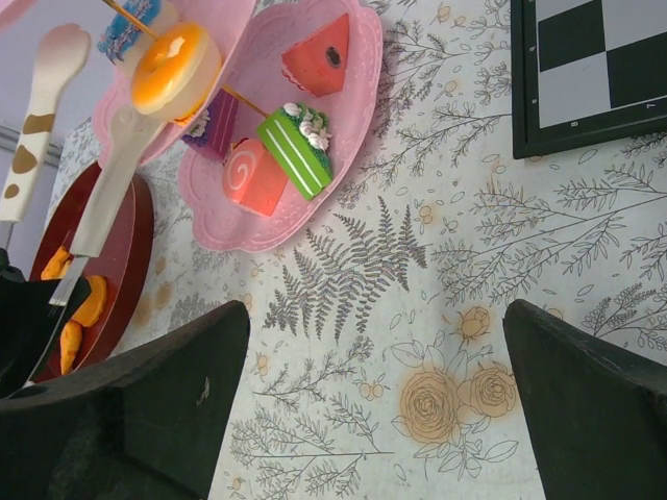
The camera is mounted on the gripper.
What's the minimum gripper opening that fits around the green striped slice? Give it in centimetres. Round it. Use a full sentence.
The width across the green striped slice works out to 3cm.

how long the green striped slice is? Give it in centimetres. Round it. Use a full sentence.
The span of the green striped slice along its longest direction is 7cm.

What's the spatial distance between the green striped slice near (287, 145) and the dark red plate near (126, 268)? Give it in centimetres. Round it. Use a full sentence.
The actual distance between the green striped slice near (287, 145) and the dark red plate near (126, 268) is close to 26cm.

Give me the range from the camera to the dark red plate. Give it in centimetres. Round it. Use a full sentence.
From where the picture was taken, the dark red plate is about 49cm away.

